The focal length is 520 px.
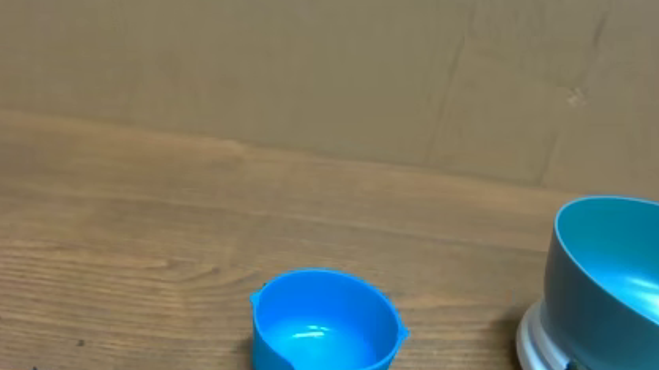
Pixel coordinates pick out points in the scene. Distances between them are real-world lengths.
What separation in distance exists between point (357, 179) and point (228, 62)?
0.641ft

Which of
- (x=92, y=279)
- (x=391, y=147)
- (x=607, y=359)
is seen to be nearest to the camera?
(x=607, y=359)

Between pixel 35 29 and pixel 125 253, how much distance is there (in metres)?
0.329

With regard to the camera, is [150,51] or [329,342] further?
[150,51]

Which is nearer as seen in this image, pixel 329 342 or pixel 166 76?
pixel 329 342

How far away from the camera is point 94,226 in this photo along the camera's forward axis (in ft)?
1.343

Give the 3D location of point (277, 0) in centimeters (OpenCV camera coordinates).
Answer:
(-5.5, -19.3, 55.3)

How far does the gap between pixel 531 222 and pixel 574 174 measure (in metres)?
0.152

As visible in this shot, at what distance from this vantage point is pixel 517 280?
0.440 metres

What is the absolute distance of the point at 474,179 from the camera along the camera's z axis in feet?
2.031

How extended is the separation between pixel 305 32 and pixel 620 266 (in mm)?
380

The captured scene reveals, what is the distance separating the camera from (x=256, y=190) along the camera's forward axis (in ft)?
1.668

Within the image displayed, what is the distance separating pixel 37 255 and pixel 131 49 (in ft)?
0.949

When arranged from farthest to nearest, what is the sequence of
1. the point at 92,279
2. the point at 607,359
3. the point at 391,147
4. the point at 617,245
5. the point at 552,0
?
the point at 391,147, the point at 552,0, the point at 617,245, the point at 92,279, the point at 607,359

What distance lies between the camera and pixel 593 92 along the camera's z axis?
604 millimetres

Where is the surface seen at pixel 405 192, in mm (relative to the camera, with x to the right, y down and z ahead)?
(81, 8, 558)

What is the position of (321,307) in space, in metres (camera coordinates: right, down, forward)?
(-0.005, 0.079, 0.327)

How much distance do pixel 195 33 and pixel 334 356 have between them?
0.400m

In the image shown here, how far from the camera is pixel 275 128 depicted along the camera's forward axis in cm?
61.7

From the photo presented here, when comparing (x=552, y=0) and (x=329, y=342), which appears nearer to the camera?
(x=329, y=342)

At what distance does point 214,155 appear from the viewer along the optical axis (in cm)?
56.4

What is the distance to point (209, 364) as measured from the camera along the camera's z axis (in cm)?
30.3

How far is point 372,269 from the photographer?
0.420 m
